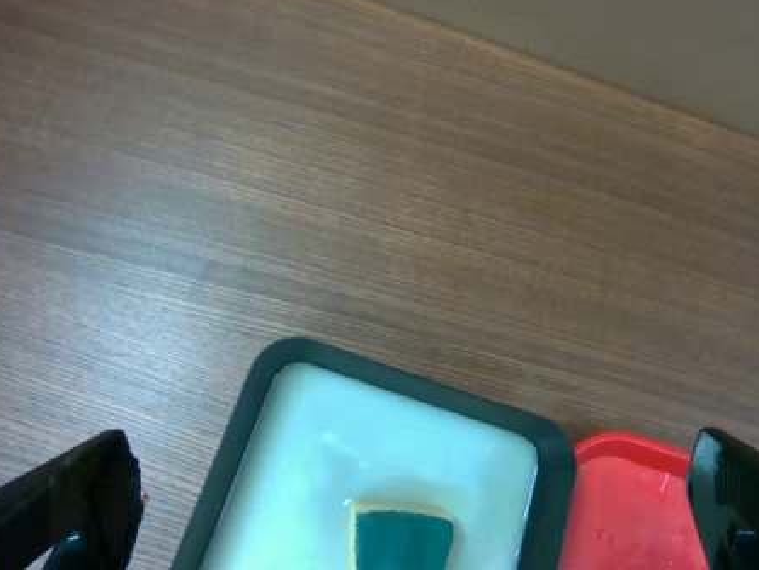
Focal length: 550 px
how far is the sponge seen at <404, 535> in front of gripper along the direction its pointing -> In the pointing direction, the distance still to close between the jaws and the sponge seen at <404, 535> is 126 mm.
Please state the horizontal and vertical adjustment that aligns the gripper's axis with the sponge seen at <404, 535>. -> Aligning the claw with the sponge seen at <404, 535> in the tool frame takes 5 mm left and 182 mm down.
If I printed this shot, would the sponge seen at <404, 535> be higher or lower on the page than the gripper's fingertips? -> In the shot, the sponge seen at <404, 535> appears lower than the gripper's fingertips.
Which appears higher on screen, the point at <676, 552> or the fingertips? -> The fingertips are higher in the shot.
